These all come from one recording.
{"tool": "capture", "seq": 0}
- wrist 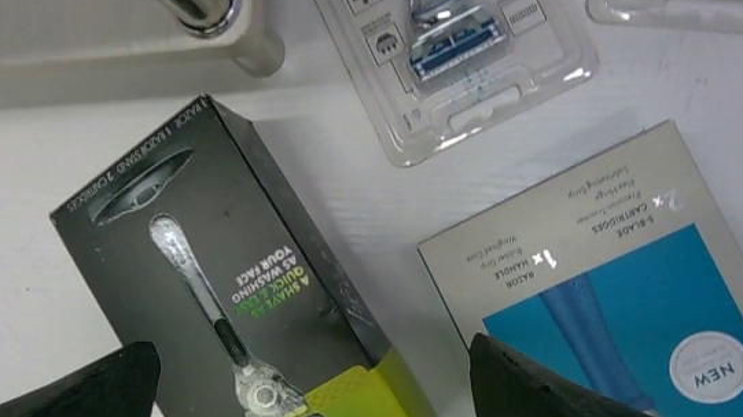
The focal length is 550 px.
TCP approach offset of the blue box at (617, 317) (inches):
1.9
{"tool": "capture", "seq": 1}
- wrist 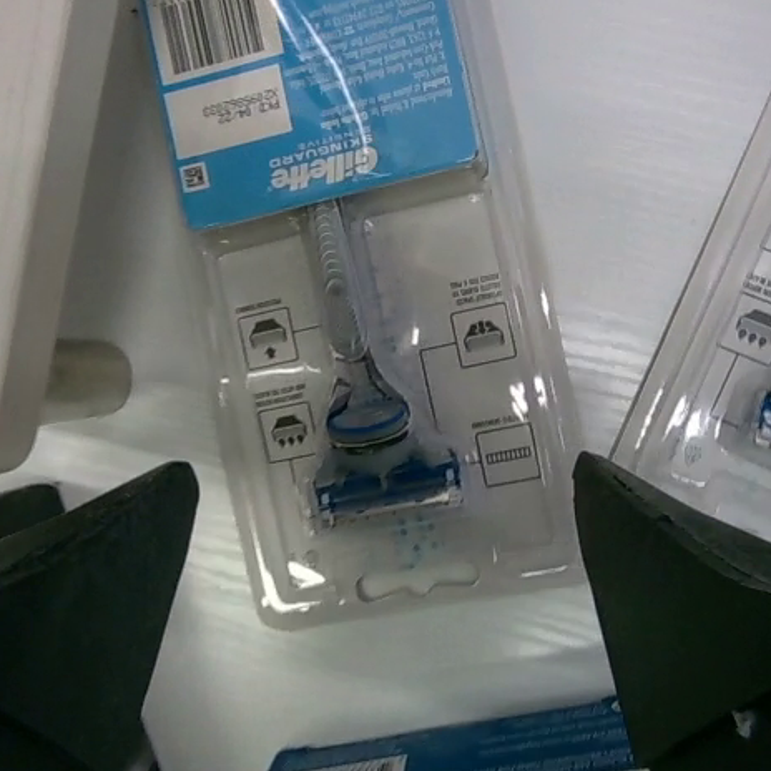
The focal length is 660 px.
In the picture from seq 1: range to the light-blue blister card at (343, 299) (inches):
7.2
